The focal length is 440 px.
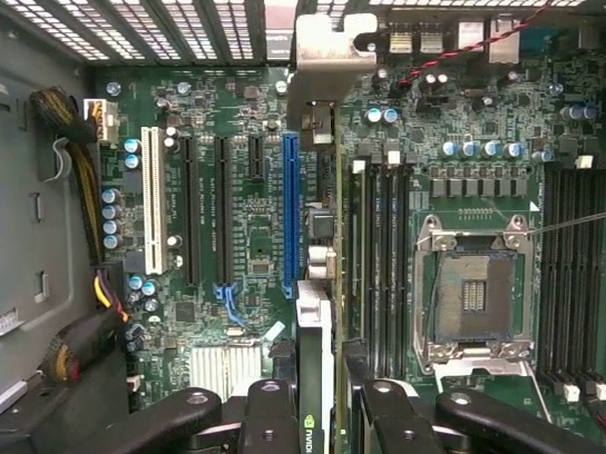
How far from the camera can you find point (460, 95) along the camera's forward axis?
0.887 feet

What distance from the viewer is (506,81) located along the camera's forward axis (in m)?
0.267

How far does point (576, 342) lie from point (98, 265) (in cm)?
30.2

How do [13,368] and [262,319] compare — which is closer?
[13,368]

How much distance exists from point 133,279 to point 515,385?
0.830 feet

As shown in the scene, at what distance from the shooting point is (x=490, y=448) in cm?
9.4

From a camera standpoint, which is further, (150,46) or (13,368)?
(150,46)

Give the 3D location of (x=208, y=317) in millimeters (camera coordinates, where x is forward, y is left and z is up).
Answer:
(273, 59, -57)

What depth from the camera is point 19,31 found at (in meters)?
0.190

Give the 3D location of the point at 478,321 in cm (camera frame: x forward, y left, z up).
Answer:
(28.2, -11.2, -6.0)

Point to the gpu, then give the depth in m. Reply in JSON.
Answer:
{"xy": [314, 337], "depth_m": 0.136}

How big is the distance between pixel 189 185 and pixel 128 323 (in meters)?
0.096

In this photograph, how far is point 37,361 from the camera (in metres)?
0.203

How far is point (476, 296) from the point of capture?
0.282 m

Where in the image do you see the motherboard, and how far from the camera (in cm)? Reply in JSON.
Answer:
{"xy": [255, 100], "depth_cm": 26.3}

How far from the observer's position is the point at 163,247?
0.851 feet

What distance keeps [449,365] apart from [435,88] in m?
0.171

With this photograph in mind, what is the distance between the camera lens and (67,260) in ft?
0.773

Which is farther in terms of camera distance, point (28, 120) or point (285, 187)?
point (285, 187)
